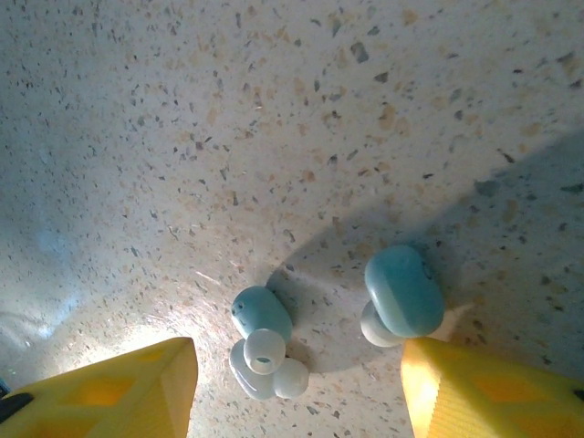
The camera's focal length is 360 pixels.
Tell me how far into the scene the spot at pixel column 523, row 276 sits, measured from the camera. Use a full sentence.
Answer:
The depth of the spot at pixel column 523, row 276 is 7.5 cm.
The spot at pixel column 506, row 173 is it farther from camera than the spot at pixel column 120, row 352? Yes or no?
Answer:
No
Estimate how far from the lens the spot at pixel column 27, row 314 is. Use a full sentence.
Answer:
Seen from the camera, the spot at pixel column 27, row 314 lies at a depth of 26.2 cm.
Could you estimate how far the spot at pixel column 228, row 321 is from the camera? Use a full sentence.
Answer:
In this image, the depth of the spot at pixel column 228, row 321 is roughly 13.4 cm.
